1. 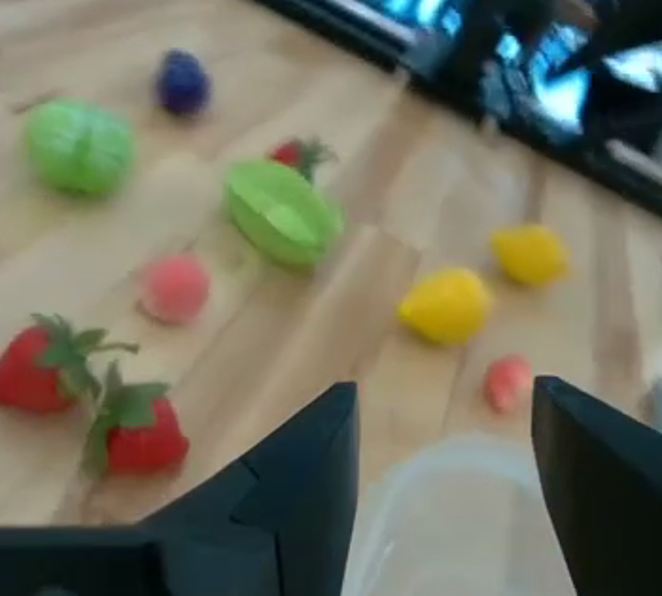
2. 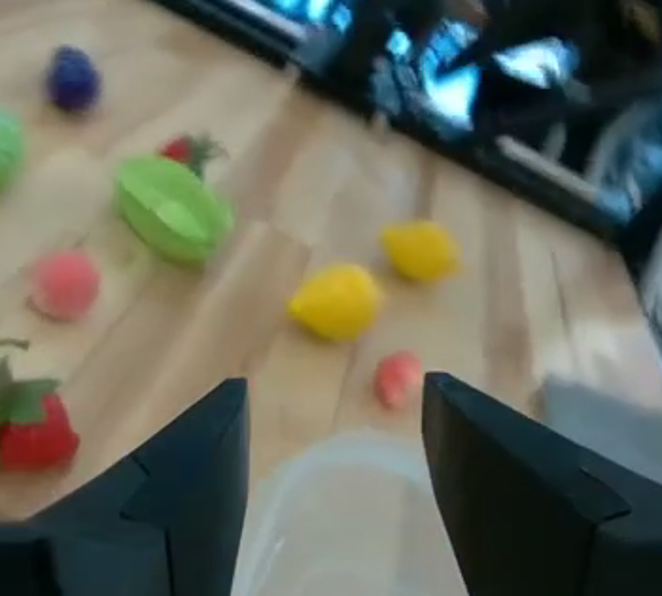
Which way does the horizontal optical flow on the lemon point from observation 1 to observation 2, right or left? left
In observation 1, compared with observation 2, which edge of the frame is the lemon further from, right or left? left
